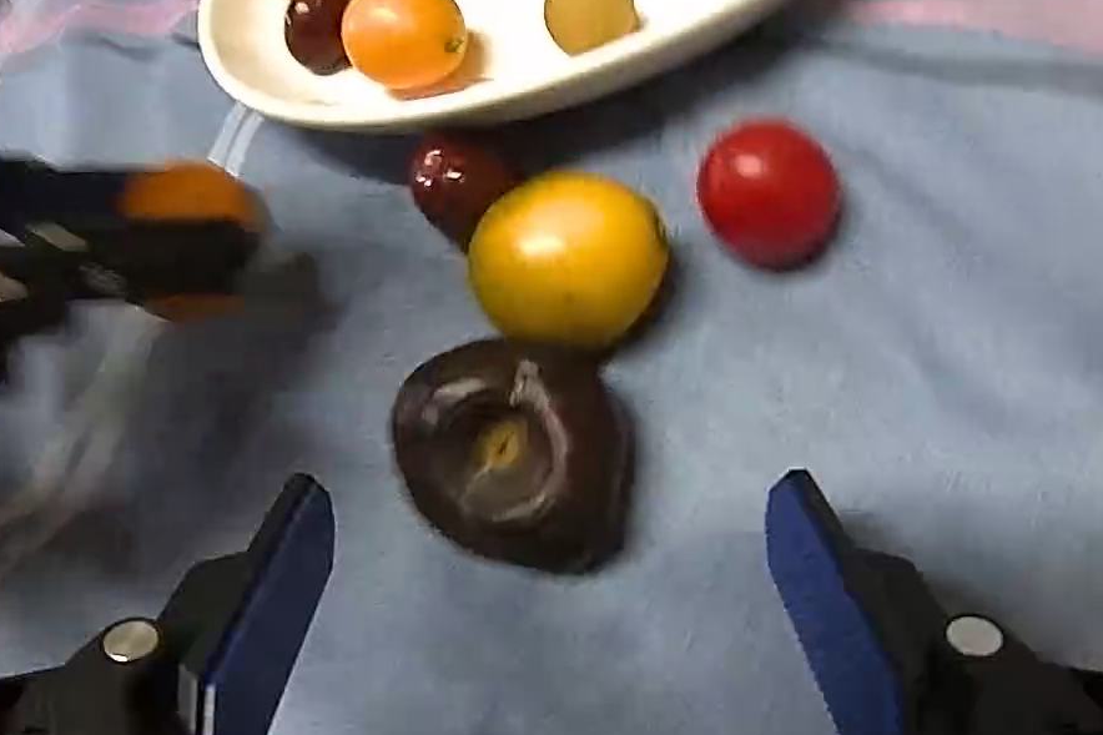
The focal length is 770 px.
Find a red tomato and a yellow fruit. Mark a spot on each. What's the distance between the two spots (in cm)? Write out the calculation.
Red tomato: at (767, 195), depth ~ 14.9 cm
Yellow fruit: at (568, 257), depth ~ 14.8 cm
Gap across the image ~ 4.2 cm
Depth gap = 14.9 - 14.8 = 0.1 cm
Straight-line distance = sqrt(gap across the image**2 + depth gap**2) = sqrt(4.2**2 + 0.1**2) = 4.2 cm
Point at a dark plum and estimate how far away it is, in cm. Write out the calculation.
Position in the image: (456, 182)
Edges: (425, 217), (483, 146)
Apparent size = sqrt((483 - 425)**2 + (217 - 146)**2) = 92 px
Actual size ~ 2.2 cm
Distance from the camera = focal length * actual size / apparent size = 770 * 2.2 / 92 = 18.4 cm
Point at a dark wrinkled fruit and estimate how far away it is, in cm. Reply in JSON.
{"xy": [512, 461], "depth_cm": 13.8}
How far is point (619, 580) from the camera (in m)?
0.14
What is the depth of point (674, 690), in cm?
12.6
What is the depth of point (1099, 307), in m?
0.13
